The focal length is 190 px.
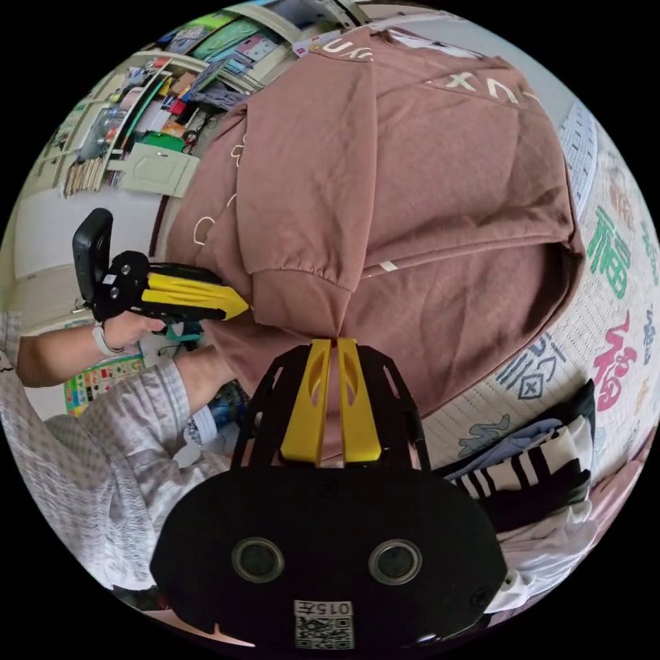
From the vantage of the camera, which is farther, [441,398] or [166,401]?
[166,401]

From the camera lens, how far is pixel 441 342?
15.4 centimetres

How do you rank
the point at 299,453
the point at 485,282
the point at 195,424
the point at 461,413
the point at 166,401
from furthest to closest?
1. the point at 195,424
2. the point at 166,401
3. the point at 461,413
4. the point at 485,282
5. the point at 299,453

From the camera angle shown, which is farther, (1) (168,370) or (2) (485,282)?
(1) (168,370)

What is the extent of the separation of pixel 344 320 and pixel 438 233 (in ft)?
0.359

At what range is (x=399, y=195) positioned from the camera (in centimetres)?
13.1

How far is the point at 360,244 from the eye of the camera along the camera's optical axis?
0.472ft

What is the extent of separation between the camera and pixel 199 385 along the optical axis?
0.352 m

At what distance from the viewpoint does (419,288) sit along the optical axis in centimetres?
14.8

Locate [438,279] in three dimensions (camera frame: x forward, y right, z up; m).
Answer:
(0.139, 0.085, 0.047)

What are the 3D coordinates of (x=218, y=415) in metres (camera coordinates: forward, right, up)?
(0.869, -0.612, -0.412)

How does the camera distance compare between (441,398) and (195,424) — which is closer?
(441,398)

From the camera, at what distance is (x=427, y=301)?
0.149 metres

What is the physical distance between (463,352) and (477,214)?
0.116 metres

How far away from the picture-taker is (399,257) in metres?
0.142

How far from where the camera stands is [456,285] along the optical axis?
0.442 ft

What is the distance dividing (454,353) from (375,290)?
8.9cm

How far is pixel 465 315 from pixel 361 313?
0.299 ft

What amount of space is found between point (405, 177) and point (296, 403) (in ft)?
0.616

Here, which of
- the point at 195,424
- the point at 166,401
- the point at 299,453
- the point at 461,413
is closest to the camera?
the point at 299,453

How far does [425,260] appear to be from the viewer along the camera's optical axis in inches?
5.32

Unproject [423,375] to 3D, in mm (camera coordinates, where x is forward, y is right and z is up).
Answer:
(167, 83, -35)

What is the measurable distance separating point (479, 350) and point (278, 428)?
164 mm
